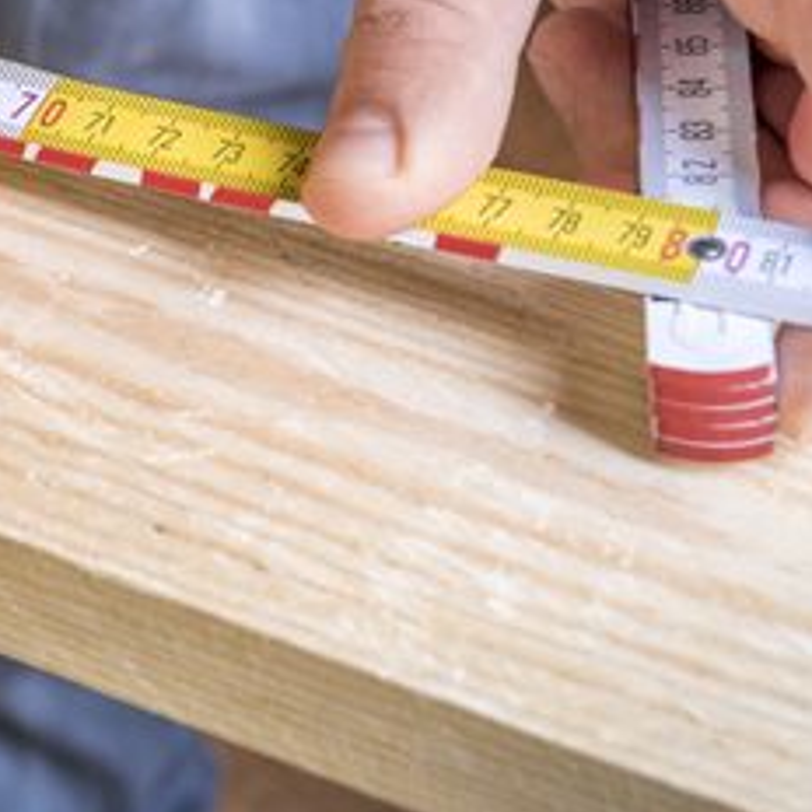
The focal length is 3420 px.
Question: Estimate depth: the white measuring tape section seen at <701, 173>. Give it in millimetres. Use a full sentence.
Answer: Measured from the camera, the white measuring tape section seen at <701, 173> is 509 millimeters away.

Question: The yellow measuring tape seen at <292, 159> from the white measuring tape section seen at <701, 173>, distance, in millimetres? Use a full sentence.
Answer: The segment joining the yellow measuring tape seen at <292, 159> and the white measuring tape section seen at <701, 173> has a length of 62 millimeters.

